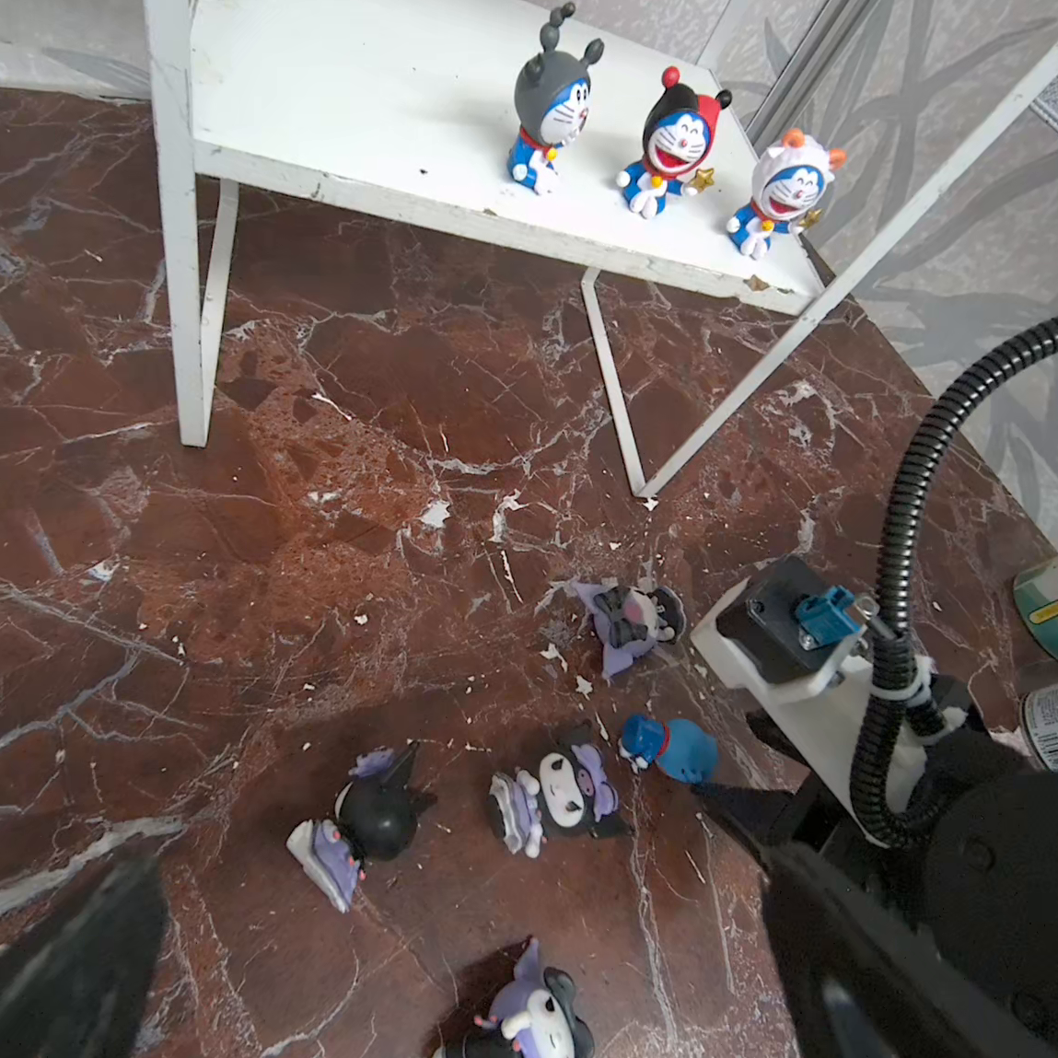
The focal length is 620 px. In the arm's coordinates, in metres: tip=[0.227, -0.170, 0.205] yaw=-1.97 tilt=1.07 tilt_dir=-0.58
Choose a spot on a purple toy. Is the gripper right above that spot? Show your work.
Purple toy: pixel (532, 1043)
Spot straight below the gripper: (309, 936)
Offset right in the image ≈ 0.081 m
Offset up in the image ≈ -0.033 m
Image right, in the arm's axes = (cos(yaw), sin(yaw)) = (cos(-1.97), sin(-1.97)) = (-0.389, -0.921)
Image up, in the arm's axes = (-sin(yaw), cos(yaw)) = (0.921, -0.389)
Move = offset right · image right + offset up · image up = 0.081 · (-0.389, -0.921) + (-0.033) · (0.921, -0.389) = (-0.062, -0.062) m
New position = tip + move = (0.227, -0.170) + (-0.062, -0.062) = (0.165, -0.232) m
Distance to move = √((-0.062)² + (-0.062)²) = 0.088 m
Lined up (within 0.02 m)? 0.088 ≥ 0.02, so no
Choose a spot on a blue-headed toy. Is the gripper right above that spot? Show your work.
Blue-headed toy: pixel (551, 96)
Spot straight below the gripper: (309, 936)
Offset right in the image ≈ 0.036 m
Offset up in the image ≈ 0.242 m
Image right, in the arm's axes = (cos(yaw), sin(yaw)) = (cos(-1.97), sin(-1.97)) = (-0.389, -0.921)
Image up, in the arm's axes = (-sin(yaw), cos(yaw)) = (0.921, -0.389)
Move = offset right · image right + offset up · image up = 0.036 · (-0.389, -0.921) + 0.242 · (0.921, -0.389) = (0.209, -0.127) m
New position = tip + move = (0.227, -0.170) + (0.209, -0.127) = (0.436, -0.297) m
Distance to move = √(0.209² + (-0.127)²) = 0.245 m
Lined up (within 0.02 m)? 0.245 ≥ 0.02, so no
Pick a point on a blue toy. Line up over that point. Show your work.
Blue toy: pixel (680, 748)
Spot straight below the gripper: (309, 936)
Offset right in the image ≈ 0.182 m
Offset up in the image ≈ 0.079 m
Image right, in the arm's axes = (cos(yaw), sin(yaw)) = (cos(-1.97), sin(-1.97)) = (-0.389, -0.921)
Image up, in the arm's axes = (-sin(yaw), cos(yaw)) = (0.921, -0.389)
Move = offset right · image right + offset up · image up = 0.182 · (-0.389, -0.921) + 0.079 · (0.921, -0.389) = (0.002, -0.198) m
New position = tip + move = (0.227, -0.170) + (0.002, -0.198) = (0.229, -0.368) m
Distance to move = √(0.002² + (-0.198)²) = 0.198 m
Lined up before the move (within 0.02 m)? 0.198 ≥ 0.02, so no
